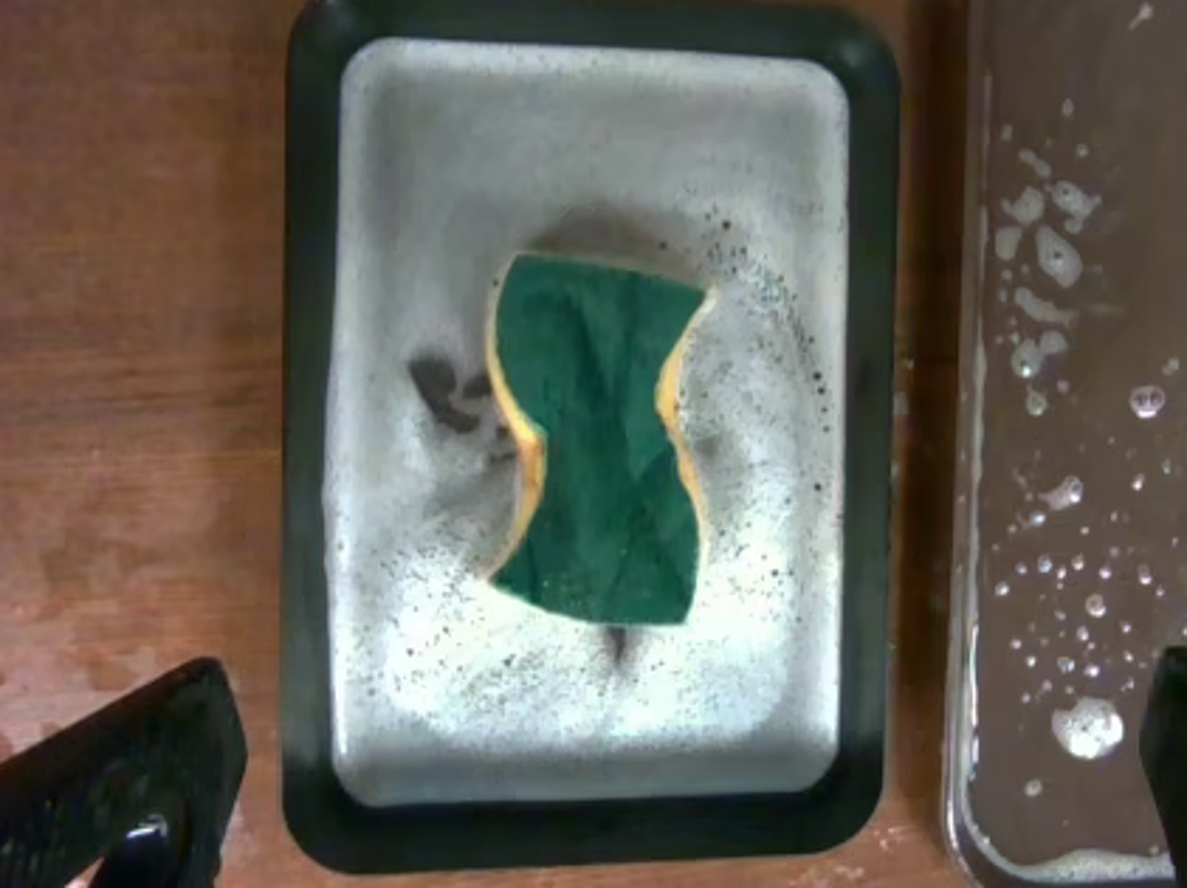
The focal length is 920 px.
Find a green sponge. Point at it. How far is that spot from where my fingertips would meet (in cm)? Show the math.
Where the fingertips would meet: at (692, 706), depth ~ 9.5 cm
Green sponge: at (587, 319), depth ~ 28.6 cm
Forward = object depth - fingertip depth = 28.6 - 9.5 = 19.1 cm
Right of the fingertips ~ -3.5 cm
Down from the fingertips ~ -5.3 cm
Straight-line distance = sqrt(forward**2 + right**2 + down**2) = sqrt(19.1**2 + (-3.5)**2 + (-5.3)**2) = 20.1 cm
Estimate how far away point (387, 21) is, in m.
0.295
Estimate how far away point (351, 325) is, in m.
0.303
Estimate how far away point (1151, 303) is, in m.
0.345
